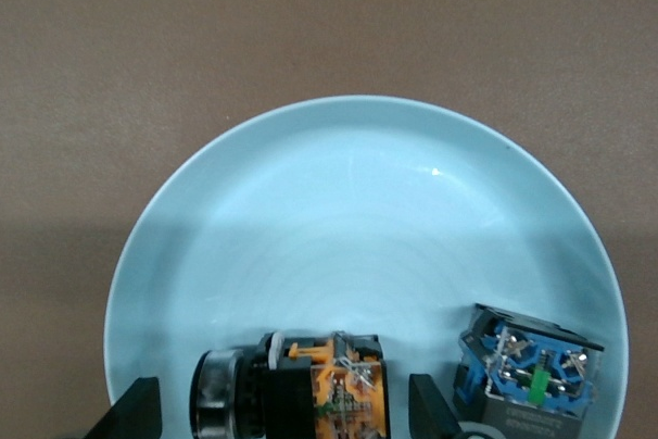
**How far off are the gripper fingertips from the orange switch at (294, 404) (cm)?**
2.6

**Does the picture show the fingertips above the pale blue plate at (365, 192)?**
no

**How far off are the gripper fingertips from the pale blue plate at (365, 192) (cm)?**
8.0

